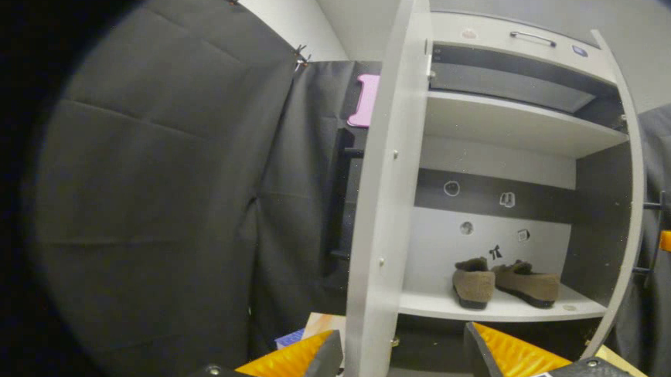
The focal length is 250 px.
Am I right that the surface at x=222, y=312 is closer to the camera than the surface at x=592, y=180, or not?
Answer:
no
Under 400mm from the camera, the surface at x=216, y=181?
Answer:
no
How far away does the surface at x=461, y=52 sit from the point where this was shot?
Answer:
I'd estimate 430mm.
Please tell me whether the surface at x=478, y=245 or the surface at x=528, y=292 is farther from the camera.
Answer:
The surface at x=478, y=245, by depth.
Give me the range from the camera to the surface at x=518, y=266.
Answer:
436mm or so.
